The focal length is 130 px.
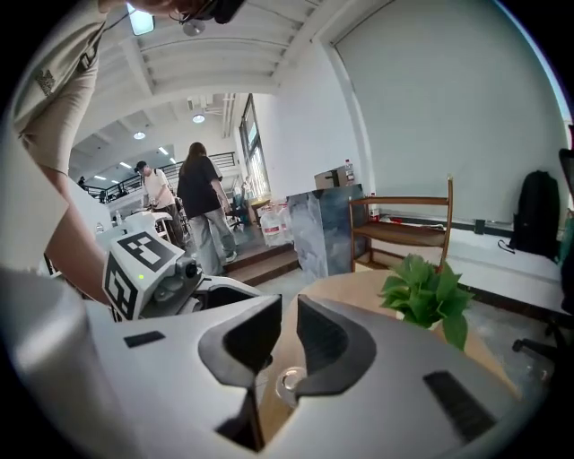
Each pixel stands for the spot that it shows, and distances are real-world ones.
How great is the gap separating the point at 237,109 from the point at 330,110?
18.229 ft

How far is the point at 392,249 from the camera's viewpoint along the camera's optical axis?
42.14 inches

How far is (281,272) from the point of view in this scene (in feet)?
4.841

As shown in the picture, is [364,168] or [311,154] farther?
[311,154]

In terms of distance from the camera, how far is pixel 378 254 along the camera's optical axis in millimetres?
1186

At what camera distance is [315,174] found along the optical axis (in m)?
1.709

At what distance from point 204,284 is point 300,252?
128.7 centimetres

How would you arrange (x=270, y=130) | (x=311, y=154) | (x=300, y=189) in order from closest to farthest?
(x=311, y=154) < (x=300, y=189) < (x=270, y=130)

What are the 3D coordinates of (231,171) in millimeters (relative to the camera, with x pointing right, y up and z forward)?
(-2797, 2811, 6075)

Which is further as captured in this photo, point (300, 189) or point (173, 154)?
point (173, 154)

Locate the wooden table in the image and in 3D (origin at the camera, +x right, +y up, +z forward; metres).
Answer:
(345,289), at (0.208, -0.221, 0.455)

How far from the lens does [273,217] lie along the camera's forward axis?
1.842 metres

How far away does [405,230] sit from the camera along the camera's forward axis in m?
0.811

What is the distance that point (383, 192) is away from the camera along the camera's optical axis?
3.743ft

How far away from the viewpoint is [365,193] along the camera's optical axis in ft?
3.709

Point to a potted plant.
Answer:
[421, 294]

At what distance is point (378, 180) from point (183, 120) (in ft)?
27.265

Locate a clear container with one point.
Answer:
(289, 383)

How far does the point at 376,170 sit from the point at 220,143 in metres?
7.034

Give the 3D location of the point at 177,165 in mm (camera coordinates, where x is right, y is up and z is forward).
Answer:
(-5420, 3089, 5127)
